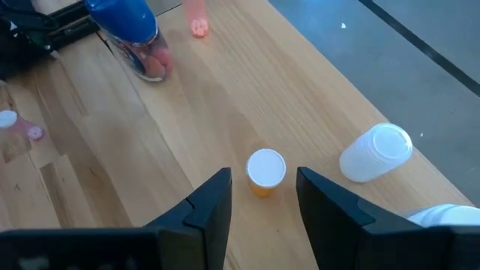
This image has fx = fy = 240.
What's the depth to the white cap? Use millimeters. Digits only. 164
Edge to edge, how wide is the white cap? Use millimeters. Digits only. 26
